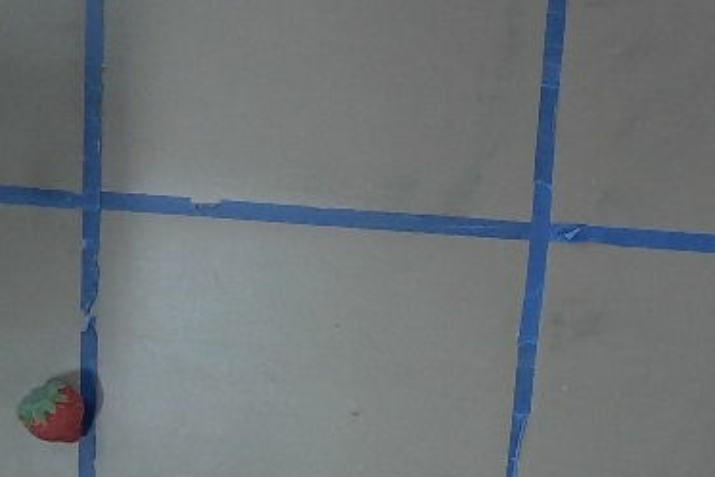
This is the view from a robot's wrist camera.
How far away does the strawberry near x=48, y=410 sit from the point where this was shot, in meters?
about 0.474 meters
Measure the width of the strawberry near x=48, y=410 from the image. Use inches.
about 1.3 inches
